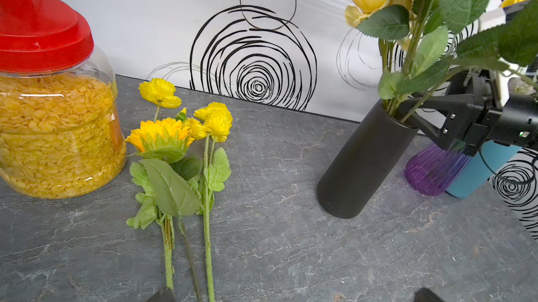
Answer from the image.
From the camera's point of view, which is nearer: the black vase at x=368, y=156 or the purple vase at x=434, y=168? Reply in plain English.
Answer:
the black vase
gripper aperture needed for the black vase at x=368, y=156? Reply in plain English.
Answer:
Something like 8.2 cm.
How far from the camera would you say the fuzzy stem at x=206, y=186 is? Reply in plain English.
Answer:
I'd estimate 38.5 cm.
